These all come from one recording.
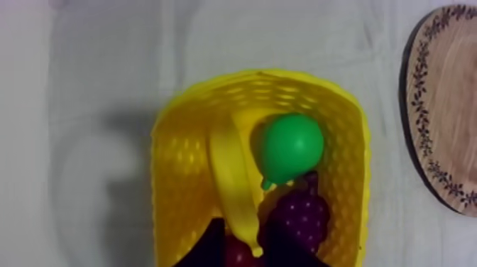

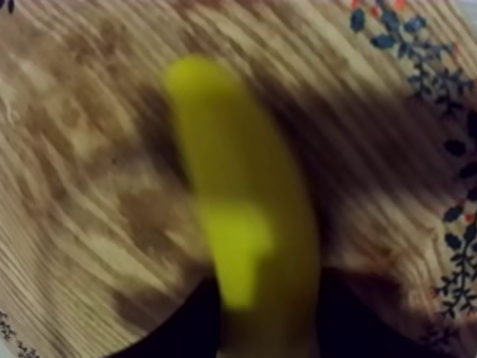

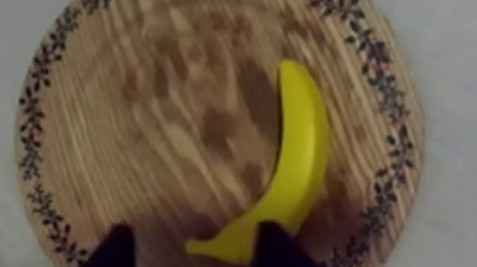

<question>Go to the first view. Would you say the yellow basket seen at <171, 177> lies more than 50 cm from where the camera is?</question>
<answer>no</answer>
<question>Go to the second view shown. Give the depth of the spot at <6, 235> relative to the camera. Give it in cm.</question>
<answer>19.4 cm</answer>
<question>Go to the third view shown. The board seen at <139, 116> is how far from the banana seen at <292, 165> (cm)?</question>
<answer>12.8 cm</answer>
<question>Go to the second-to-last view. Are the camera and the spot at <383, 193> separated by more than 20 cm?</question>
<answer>no</answer>
